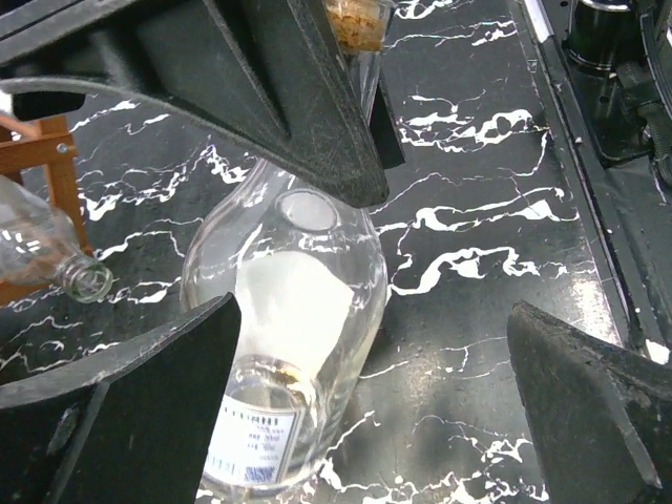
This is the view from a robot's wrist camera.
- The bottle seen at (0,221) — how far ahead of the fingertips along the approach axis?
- about 14.9 cm
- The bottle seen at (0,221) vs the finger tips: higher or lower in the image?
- higher
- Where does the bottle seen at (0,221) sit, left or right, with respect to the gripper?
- left
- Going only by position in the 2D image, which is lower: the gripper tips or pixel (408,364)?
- pixel (408,364)
